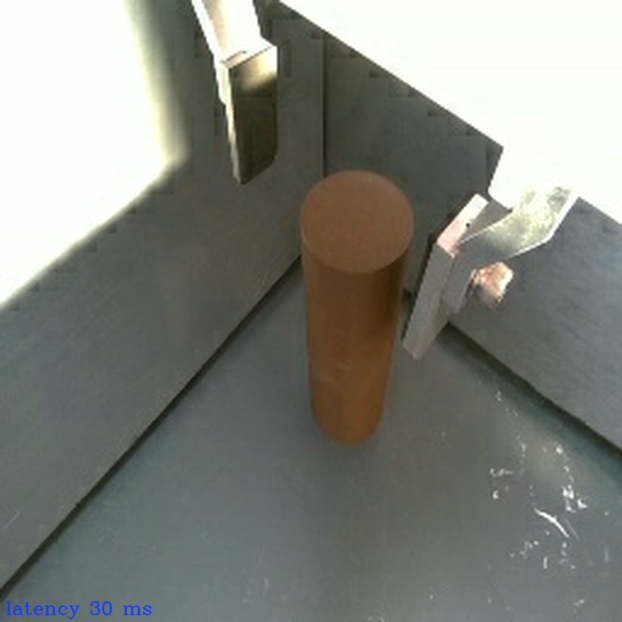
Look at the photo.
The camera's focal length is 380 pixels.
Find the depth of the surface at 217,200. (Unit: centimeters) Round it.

22 cm.

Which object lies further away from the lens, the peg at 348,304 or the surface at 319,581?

The surface at 319,581.

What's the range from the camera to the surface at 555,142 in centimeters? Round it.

7 cm.

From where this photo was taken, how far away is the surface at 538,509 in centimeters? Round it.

18 cm.

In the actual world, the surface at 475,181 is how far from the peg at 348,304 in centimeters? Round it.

13 cm.

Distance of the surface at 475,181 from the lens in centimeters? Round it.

21 cm.

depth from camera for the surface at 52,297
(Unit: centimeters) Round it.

18 cm.

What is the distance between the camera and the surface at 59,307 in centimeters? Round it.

18 cm.

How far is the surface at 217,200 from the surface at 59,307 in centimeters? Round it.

9 cm.

